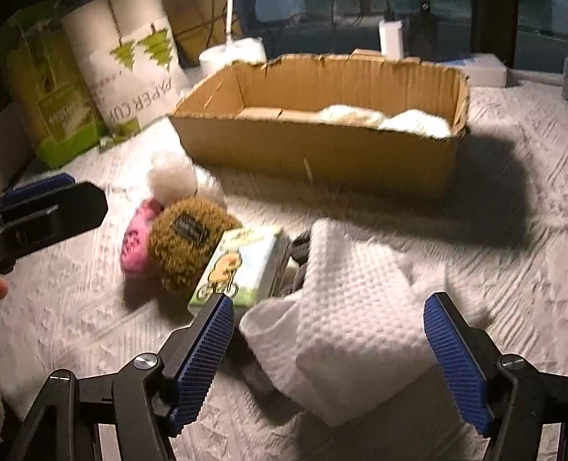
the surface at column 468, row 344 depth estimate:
0.076 m
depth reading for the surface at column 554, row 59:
0.351 m
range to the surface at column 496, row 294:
0.166 m
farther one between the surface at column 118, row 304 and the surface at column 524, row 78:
The surface at column 524, row 78
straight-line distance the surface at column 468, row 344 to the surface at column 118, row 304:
0.238 m
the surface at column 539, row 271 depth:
0.165 m
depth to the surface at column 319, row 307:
0.136 m
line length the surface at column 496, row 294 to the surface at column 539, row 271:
0.039 m
